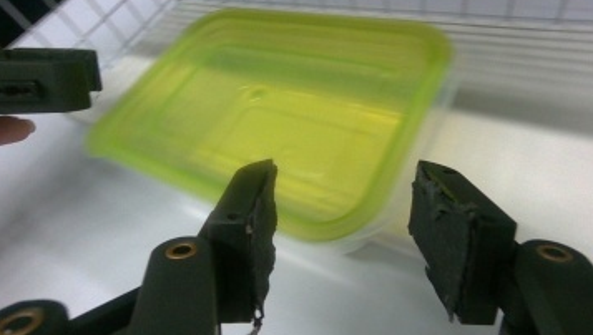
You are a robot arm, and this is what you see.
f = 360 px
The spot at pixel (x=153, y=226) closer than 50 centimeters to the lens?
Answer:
yes
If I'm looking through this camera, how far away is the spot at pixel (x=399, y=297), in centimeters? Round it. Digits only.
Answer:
16
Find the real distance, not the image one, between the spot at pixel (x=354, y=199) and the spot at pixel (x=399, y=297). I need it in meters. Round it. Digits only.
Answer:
0.05
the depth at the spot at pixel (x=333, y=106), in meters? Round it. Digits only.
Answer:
0.22
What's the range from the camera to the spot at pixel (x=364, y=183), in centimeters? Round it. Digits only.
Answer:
18
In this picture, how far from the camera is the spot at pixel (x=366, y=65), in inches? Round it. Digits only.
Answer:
9
